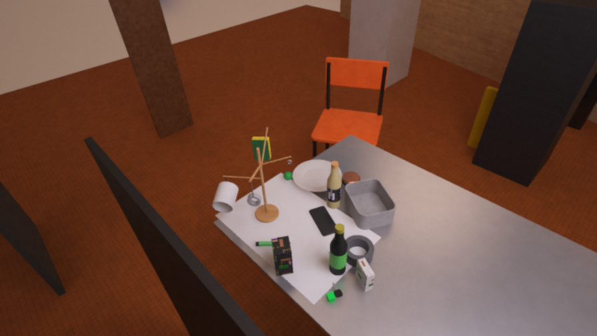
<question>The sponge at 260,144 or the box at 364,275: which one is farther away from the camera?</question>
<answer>the sponge</answer>
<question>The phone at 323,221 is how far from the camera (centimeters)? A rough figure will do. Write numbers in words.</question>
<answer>one hundred thirty-nine centimetres</answer>
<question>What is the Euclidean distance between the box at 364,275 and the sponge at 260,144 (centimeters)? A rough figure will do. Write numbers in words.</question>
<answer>sixty-six centimetres</answer>
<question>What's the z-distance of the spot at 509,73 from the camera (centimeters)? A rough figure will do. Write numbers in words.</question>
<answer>two hundred sixteen centimetres</answer>
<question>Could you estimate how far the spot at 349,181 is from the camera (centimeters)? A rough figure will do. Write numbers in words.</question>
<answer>one hundred fifty-three centimetres</answer>
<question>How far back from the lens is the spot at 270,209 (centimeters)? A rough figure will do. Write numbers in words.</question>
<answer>one hundred forty-four centimetres</answer>
